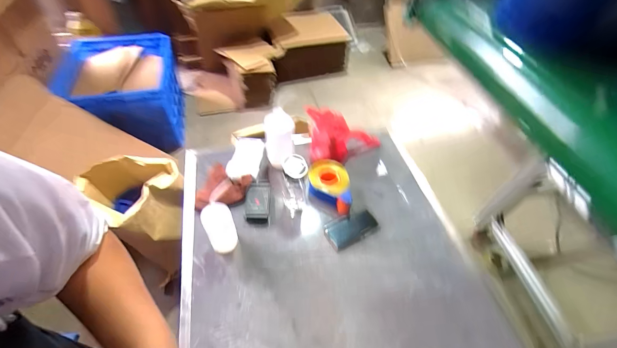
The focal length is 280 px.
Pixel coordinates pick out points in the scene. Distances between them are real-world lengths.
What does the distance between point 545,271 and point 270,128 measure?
1.324 m

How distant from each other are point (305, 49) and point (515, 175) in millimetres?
1357

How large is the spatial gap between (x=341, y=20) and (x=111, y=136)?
1986 mm

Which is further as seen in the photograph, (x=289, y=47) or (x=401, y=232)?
(x=289, y=47)

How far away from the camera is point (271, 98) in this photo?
1793 millimetres

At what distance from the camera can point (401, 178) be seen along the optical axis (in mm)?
928

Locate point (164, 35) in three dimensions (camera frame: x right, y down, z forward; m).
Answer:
(-0.776, -0.747, 1.532)

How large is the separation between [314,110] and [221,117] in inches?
37.83

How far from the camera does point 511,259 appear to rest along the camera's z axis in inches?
46.02

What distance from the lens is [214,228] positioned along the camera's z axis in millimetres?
716

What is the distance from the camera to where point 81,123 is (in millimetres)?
1189

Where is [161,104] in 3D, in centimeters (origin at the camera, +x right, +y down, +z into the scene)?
(-68.5, -32.3, 132.0)

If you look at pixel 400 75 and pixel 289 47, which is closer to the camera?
pixel 289 47

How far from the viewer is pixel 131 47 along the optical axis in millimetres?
1500

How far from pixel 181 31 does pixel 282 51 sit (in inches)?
24.83

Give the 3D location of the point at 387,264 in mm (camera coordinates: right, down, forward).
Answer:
(214, 245, 768)

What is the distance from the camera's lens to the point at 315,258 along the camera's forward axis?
78.2 centimetres

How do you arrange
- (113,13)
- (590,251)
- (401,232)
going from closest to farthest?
(401,232)
(590,251)
(113,13)

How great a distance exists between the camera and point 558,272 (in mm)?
1199

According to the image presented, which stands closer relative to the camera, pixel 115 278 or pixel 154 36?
pixel 115 278

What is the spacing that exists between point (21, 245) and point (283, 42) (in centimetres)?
189.0

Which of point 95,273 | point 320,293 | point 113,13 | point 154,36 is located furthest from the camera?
point 113,13

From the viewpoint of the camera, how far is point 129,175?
1.054 m
